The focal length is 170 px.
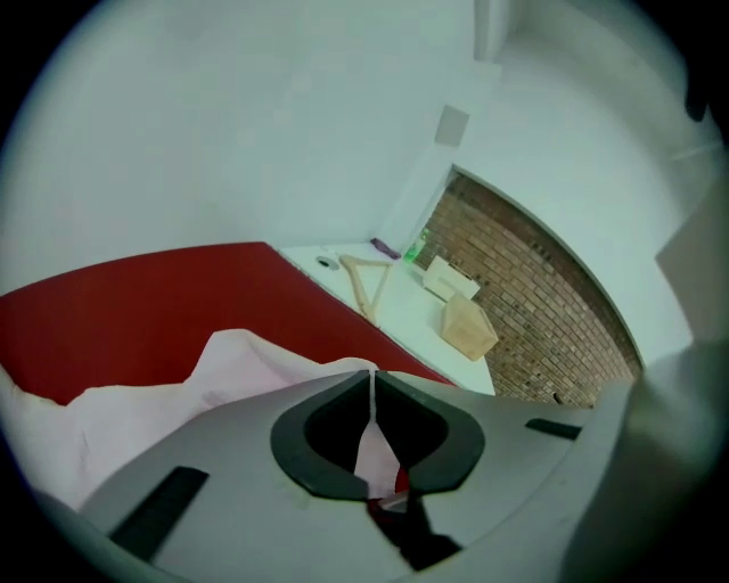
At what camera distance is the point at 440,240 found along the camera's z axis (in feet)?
3.639

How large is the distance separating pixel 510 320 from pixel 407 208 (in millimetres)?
1059

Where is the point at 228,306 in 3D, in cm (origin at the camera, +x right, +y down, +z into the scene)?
(-18.2, 2.5, 18.8)

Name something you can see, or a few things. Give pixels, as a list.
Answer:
- pink cloth (227,376)

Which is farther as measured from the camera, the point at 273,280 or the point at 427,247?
the point at 427,247

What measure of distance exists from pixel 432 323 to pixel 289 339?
1.197ft

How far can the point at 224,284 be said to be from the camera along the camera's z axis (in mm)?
213

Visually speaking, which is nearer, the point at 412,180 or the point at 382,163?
the point at 382,163

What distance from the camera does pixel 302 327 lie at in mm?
231

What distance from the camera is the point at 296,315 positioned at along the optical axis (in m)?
0.242

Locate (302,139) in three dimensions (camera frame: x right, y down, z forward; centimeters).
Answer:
(-13.8, -31.4, 28.3)

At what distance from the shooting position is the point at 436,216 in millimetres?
1083

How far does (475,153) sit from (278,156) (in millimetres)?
1071

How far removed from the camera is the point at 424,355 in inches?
12.17

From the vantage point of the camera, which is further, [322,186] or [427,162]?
[427,162]

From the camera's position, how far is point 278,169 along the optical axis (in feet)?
0.949

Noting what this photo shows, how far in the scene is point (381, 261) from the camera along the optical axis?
26.31 inches

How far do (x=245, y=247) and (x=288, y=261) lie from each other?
0.097m
